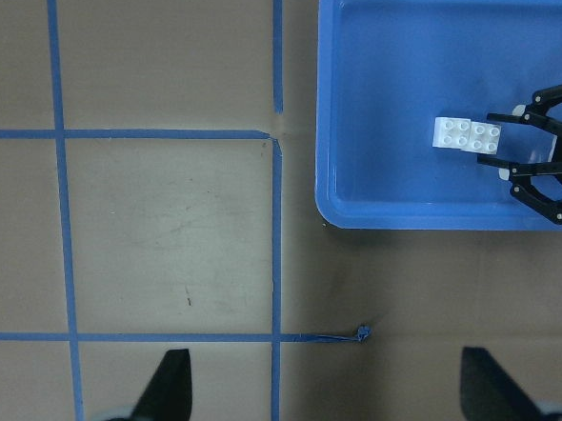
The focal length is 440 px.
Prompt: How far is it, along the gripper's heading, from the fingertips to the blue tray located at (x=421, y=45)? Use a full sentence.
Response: Ignoring sideways offset, the blue tray is ahead of the fingertips along the approach axis by 0.337 m.

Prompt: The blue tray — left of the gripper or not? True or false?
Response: false

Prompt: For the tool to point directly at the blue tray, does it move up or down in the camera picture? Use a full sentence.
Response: For the fingers to point right at the blue tray, the wrist-cam view says move up.

